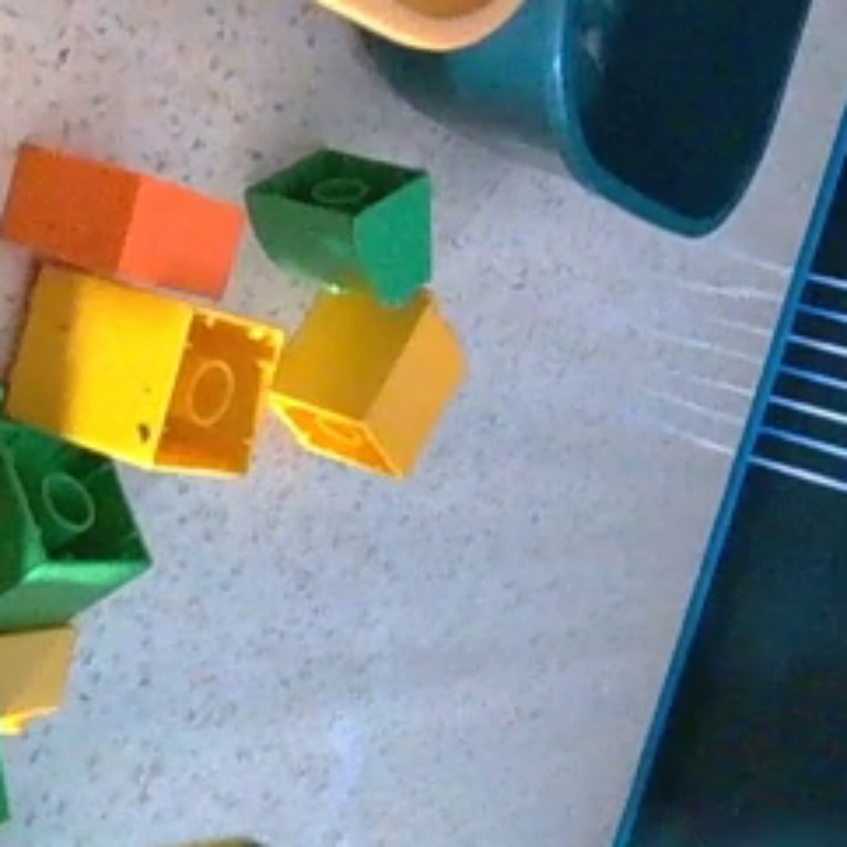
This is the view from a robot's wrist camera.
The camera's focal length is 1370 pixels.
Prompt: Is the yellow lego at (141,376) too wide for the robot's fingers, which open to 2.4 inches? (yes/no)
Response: No

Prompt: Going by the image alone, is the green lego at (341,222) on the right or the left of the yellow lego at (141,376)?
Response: right

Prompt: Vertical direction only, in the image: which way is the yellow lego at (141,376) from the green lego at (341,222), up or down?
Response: down

